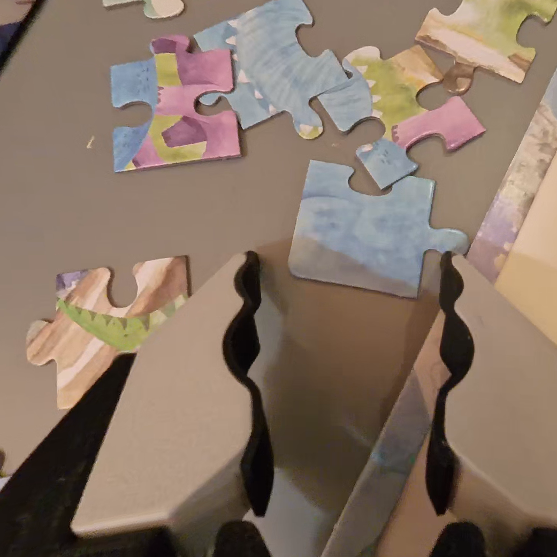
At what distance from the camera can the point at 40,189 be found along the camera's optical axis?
7.04 inches

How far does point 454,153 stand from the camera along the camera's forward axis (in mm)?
154

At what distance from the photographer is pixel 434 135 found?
0.158 meters

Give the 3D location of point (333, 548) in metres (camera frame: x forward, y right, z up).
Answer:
(0.127, 0.018, -0.084)

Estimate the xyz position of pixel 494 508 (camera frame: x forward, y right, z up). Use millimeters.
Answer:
(59, 33, -35)

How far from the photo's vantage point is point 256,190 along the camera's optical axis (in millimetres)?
165

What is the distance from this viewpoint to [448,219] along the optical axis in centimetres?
14.8

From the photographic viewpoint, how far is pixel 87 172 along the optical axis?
17.8 centimetres

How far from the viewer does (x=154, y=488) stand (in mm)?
69

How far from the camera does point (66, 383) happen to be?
0.515ft

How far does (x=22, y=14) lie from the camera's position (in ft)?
0.643
